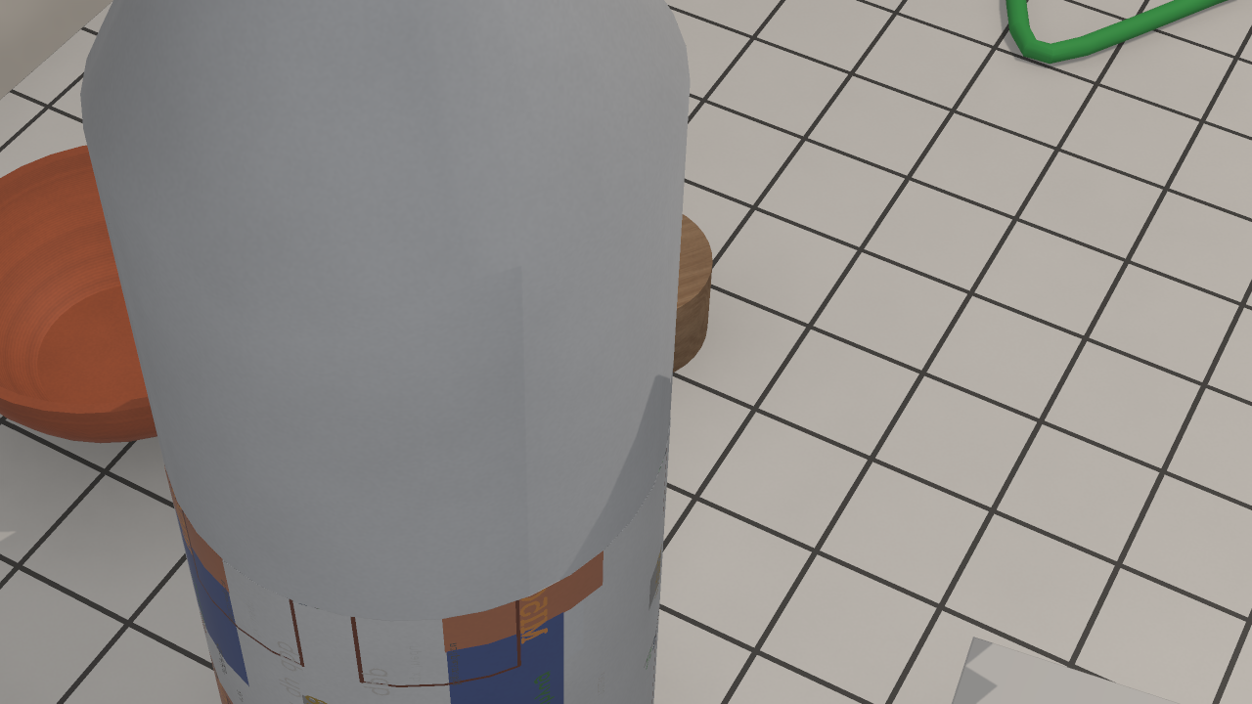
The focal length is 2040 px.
- estimated depth of the spot at x=1148, y=664 (cm): 50.7
- farthest of the spot at x=97, y=352 and the spot at x=667, y=237: spot at x=97, y=352
- distance camera to the spot at x=770, y=371 (cm): 56.7
- farther from viewpoint the spot at x=1179, y=33 vs the spot at x=659, y=640: spot at x=1179, y=33
- range to the spot at x=687, y=329 (cm): 55.6
- Euclidean the spot at x=687, y=329–the spot at x=659, y=640 (cm): 9.2
